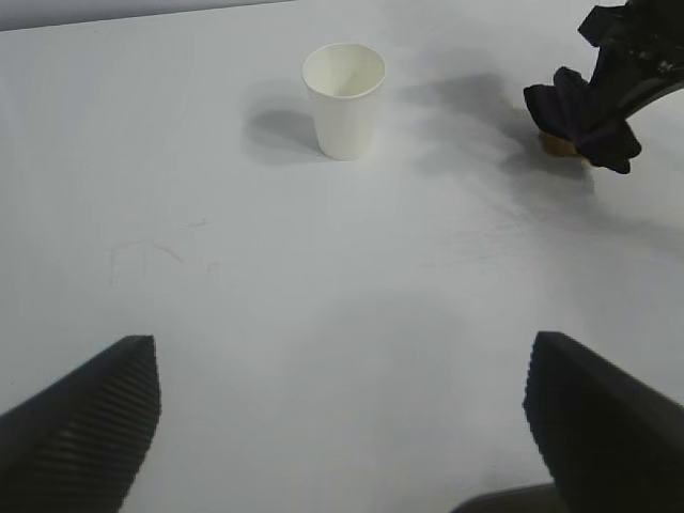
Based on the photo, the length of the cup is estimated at 9.9 cm.
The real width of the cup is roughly 5.7 cm.
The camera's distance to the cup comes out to 49.7 cm.
